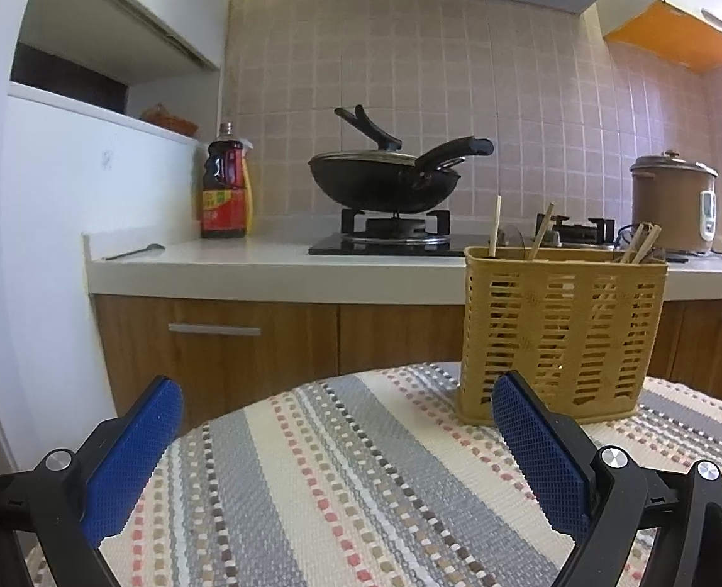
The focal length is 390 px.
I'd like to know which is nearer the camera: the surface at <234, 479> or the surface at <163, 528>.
surface at <163, 528>

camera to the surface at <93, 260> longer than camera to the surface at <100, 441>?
yes

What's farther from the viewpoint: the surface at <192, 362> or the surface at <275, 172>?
surface at <275, 172>

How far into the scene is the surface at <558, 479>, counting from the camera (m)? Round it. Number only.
0.07

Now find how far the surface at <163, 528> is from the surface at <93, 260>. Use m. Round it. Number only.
0.47

